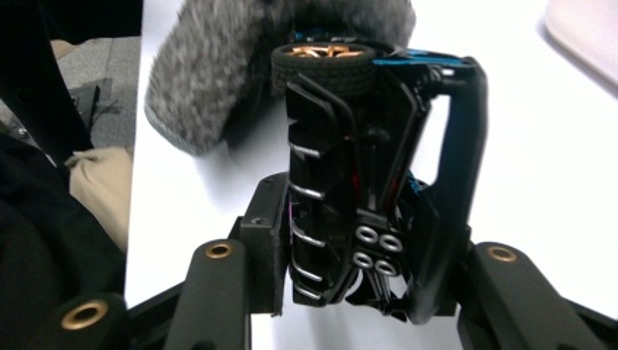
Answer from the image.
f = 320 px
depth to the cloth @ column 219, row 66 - 13.2cm
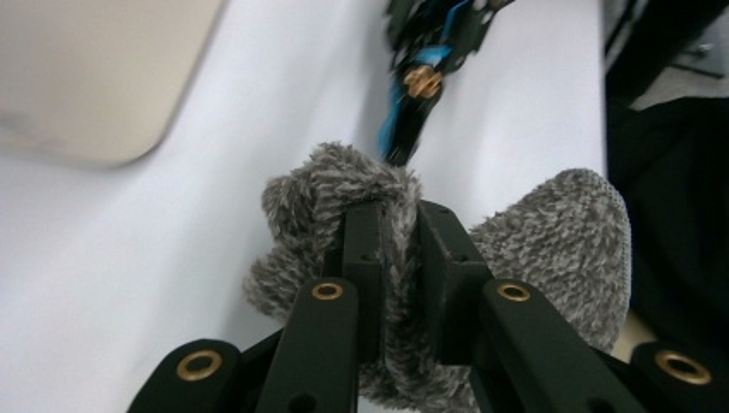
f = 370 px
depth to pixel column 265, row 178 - 23.8cm
